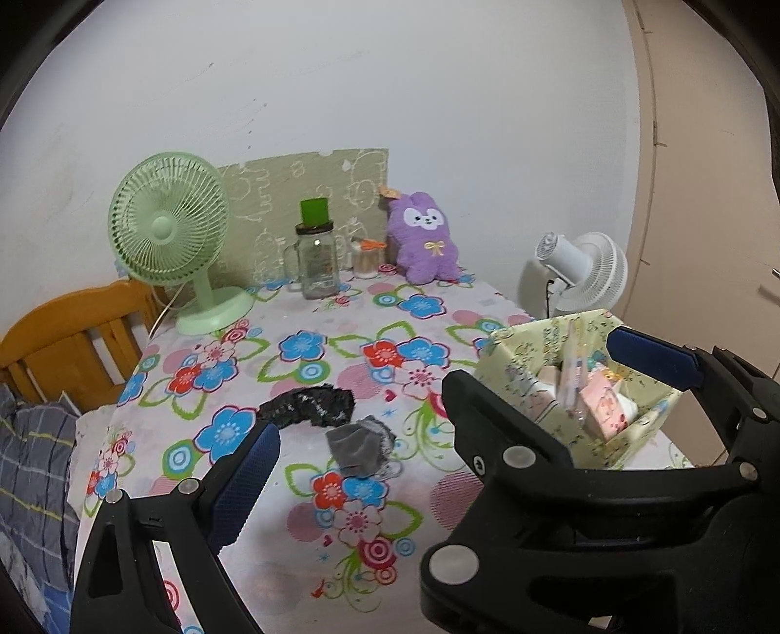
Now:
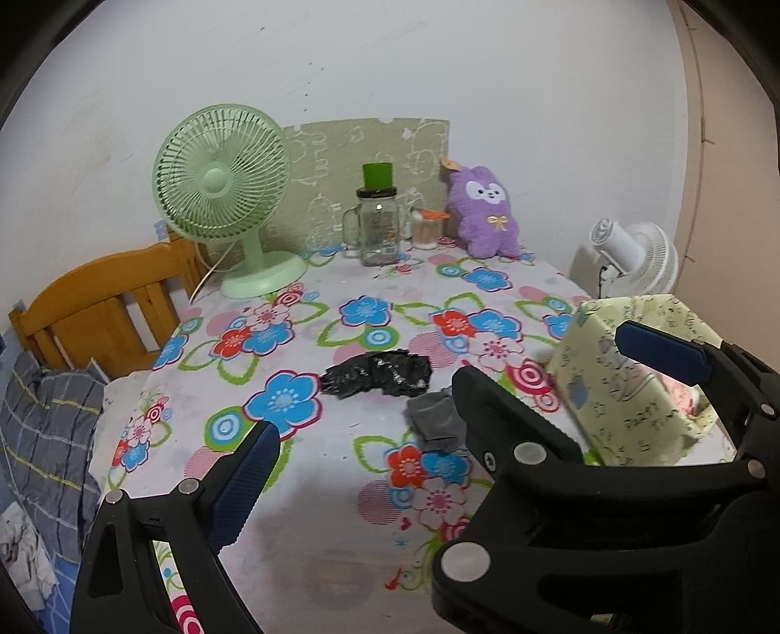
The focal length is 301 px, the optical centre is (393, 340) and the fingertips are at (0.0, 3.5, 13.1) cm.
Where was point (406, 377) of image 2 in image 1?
[329, 410]
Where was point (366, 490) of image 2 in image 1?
[294, 511]
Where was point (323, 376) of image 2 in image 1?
[258, 411]
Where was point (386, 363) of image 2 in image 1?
[309, 398]
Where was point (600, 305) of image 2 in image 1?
[512, 332]
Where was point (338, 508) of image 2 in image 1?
[271, 527]
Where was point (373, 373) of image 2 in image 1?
[299, 408]
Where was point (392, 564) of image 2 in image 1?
[316, 576]
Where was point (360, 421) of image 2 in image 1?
[291, 451]
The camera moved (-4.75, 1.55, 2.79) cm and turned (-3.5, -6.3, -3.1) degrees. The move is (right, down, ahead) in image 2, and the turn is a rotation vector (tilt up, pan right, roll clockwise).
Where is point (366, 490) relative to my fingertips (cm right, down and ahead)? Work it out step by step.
Match in image 1: (294, 511)
Lens distortion: too large to triangulate
Depth ≈ 20.9 cm
Right of the camera ≈ -2.0 cm
Down from the camera ≈ 11.4 cm
Offset = (right, down, depth) - fingertips = (-2.0, 11.4, 20.9) - (0.0, 3.5, 13.1) = (-2.0, 7.9, 7.8) cm
Between the fingers? no
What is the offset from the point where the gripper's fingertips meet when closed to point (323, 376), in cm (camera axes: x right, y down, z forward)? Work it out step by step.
Match in image 1: (258, 411)
Lens distortion: too large to triangulate
Depth ≈ 28.2 cm
Right of the camera = (x - centre x) × depth / focal length = (323 - 393) × 28.2 / 301 = -6.6 cm
Down from the camera = (y - centre y) × depth / focal length = (376 - 340) × 28.2 / 301 = 3.4 cm
Offset = (right, down, depth) - fingertips = (-6.6, 3.4, 28.2) - (0.0, 3.5, 13.1) = (-6.6, -0.1, 15.1) cm
Between the fingers? no
